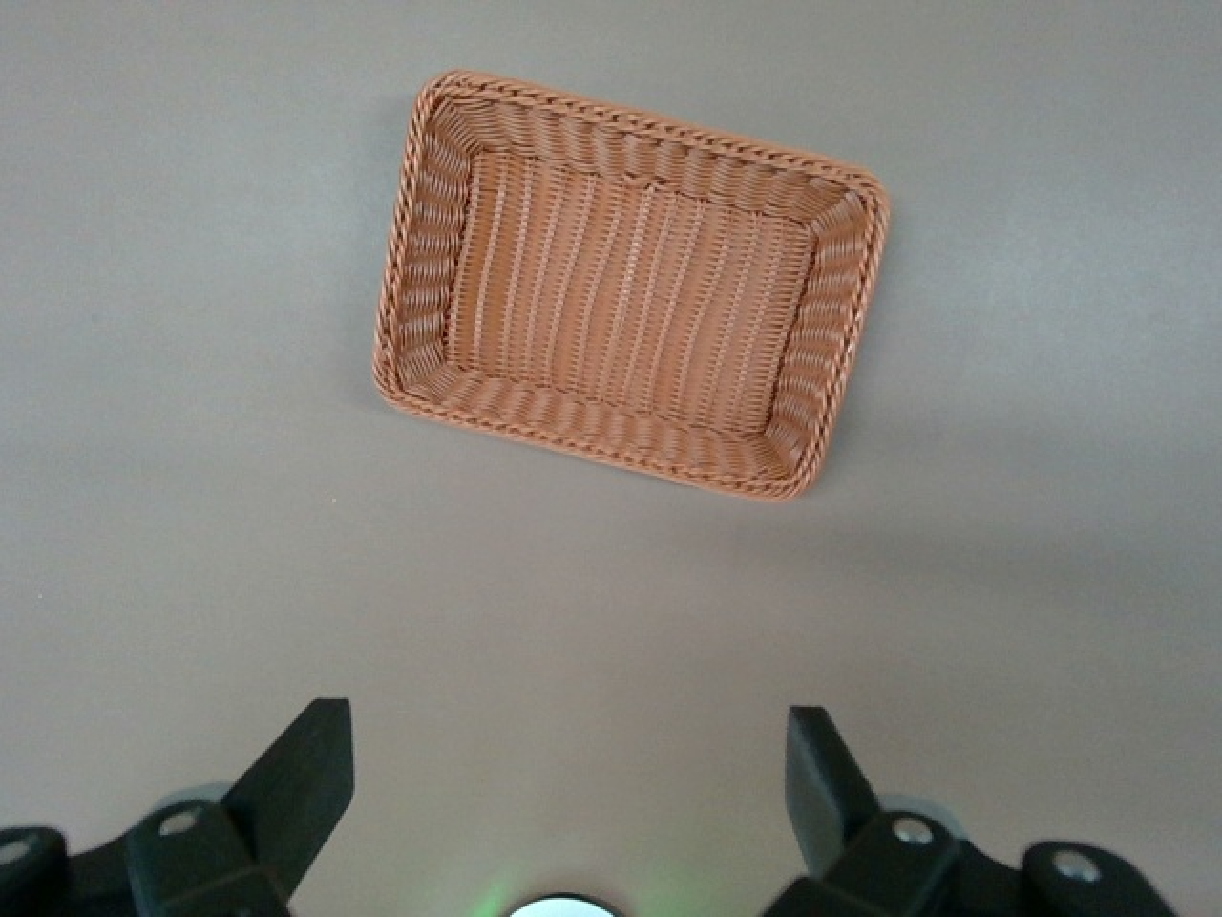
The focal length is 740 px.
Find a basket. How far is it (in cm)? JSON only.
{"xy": [625, 287], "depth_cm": 59.1}
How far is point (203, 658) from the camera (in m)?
0.68
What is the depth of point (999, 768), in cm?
66.8
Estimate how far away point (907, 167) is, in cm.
56.8
